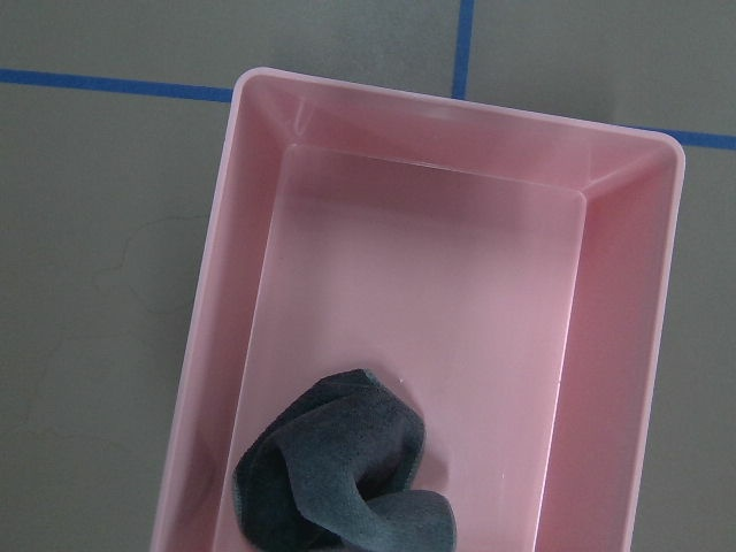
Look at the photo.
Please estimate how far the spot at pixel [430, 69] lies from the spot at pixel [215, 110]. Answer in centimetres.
16.1 centimeters

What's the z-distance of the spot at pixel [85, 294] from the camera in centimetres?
38.6 centimeters

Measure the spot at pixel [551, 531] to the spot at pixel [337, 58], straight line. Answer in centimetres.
36.4 centimeters

